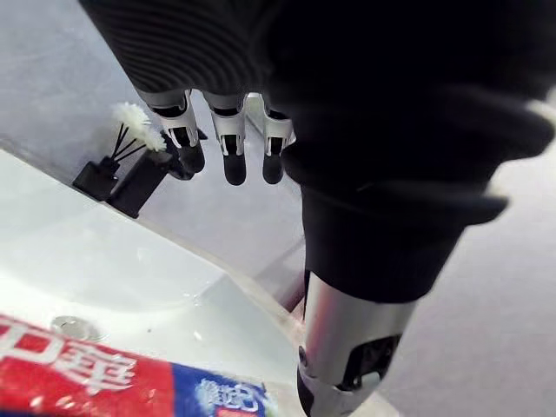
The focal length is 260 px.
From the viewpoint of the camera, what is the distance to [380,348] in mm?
67

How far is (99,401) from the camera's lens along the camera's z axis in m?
0.065

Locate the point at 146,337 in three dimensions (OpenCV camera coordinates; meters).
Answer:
(-0.190, 0.168, 0.359)

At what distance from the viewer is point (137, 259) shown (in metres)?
0.388

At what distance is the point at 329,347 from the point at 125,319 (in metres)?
0.406

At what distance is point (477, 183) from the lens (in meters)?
0.047

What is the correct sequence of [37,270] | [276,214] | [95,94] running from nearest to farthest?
1. [37,270]
2. [95,94]
3. [276,214]

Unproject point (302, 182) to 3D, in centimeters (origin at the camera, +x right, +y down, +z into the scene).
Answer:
(0.4, -0.7, 5.8)

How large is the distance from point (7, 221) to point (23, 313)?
0.102 meters

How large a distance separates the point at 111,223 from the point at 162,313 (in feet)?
0.530

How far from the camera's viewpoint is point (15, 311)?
0.872 feet

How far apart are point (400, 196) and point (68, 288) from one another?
0.428 m

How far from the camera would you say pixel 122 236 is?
37.0 centimetres

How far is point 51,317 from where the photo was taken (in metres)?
0.298

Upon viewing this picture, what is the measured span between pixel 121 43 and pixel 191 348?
1.276 ft

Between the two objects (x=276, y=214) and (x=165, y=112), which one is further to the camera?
(x=276, y=214)

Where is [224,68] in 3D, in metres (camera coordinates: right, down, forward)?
(-0.015, -0.037, 0.067)

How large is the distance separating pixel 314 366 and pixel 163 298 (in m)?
0.407

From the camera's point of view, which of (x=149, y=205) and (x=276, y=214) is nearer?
(x=149, y=205)

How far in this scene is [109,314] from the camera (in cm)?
37.0

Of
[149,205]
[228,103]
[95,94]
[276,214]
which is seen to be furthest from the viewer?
[276,214]

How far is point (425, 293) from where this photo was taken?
2.41 inches

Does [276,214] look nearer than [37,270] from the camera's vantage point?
No
